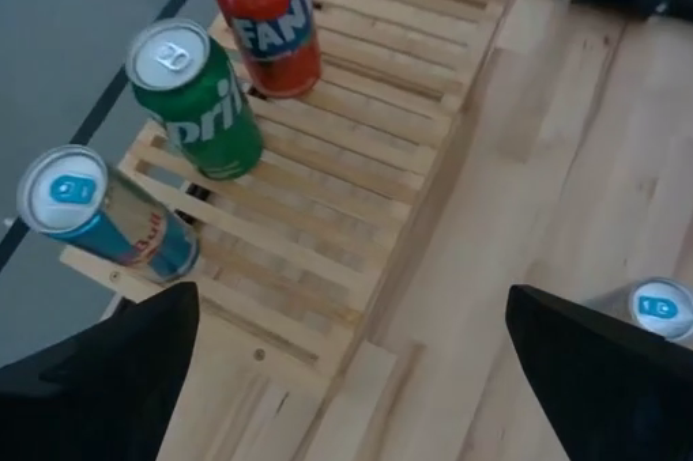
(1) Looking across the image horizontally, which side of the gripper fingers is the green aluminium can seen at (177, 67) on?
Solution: left
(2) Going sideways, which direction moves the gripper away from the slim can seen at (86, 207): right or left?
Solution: right
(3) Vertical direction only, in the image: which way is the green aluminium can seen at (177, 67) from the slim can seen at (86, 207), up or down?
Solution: up
